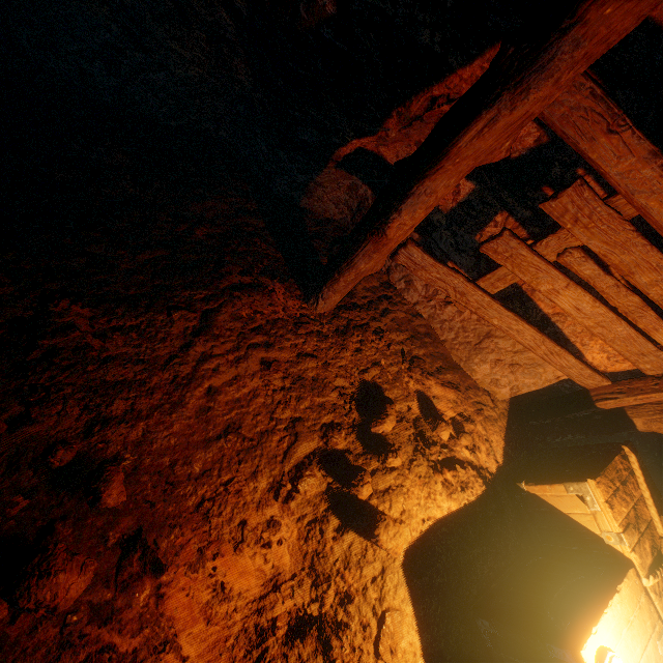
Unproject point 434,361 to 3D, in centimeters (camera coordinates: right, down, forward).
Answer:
(118, 34, 380)

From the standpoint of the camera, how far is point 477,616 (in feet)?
8.69

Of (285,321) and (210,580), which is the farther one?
(285,321)

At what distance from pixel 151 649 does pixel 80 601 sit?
1.65ft

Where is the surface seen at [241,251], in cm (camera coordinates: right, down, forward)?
(-85, -76, 314)

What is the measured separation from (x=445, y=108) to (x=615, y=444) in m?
3.42

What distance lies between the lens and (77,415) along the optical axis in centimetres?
204

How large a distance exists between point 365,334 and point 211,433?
1764 mm

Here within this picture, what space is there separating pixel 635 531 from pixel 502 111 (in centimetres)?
336

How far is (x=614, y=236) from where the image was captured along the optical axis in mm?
2184

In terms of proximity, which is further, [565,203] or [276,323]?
[276,323]

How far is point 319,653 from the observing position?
219 cm

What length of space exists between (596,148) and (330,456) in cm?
270

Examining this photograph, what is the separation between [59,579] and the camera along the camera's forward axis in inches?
64.6

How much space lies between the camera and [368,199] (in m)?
3.50

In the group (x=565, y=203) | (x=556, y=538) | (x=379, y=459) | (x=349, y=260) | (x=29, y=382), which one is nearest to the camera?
(x=29, y=382)

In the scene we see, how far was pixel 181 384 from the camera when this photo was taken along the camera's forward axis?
240 centimetres

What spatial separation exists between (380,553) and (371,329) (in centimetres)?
199

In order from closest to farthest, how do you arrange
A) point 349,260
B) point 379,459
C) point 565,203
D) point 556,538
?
1. point 565,203
2. point 349,260
3. point 379,459
4. point 556,538

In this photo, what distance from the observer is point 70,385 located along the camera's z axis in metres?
2.06

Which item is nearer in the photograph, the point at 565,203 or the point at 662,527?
the point at 565,203

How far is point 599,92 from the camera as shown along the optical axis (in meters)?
1.63

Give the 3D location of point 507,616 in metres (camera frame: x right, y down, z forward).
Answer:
(1.33, 2.17, 2.52)
